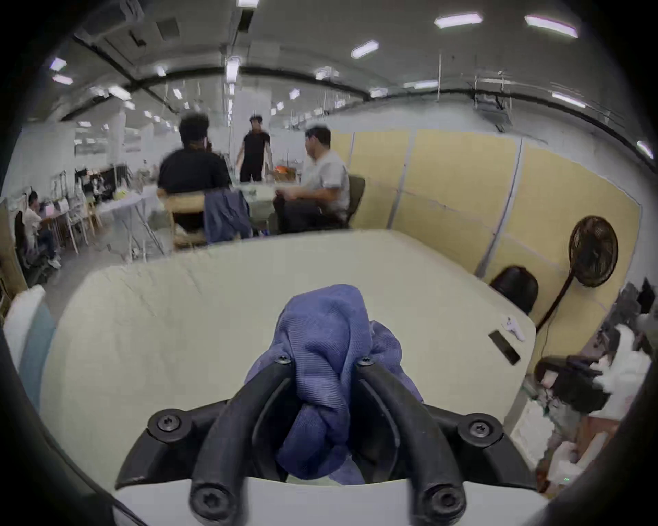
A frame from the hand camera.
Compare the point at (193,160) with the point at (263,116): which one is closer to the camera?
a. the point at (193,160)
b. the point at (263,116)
a
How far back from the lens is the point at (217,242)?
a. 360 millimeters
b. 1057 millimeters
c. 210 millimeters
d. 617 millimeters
b
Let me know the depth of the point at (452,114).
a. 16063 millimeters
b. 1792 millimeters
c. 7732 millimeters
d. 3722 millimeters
d
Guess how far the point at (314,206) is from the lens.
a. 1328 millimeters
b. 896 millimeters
a
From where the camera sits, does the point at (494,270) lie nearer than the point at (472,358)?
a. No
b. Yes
a
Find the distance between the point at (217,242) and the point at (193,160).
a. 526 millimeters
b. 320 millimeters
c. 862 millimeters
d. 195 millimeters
a
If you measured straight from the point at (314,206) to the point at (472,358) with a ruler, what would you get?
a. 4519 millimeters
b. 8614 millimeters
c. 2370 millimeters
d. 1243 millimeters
d
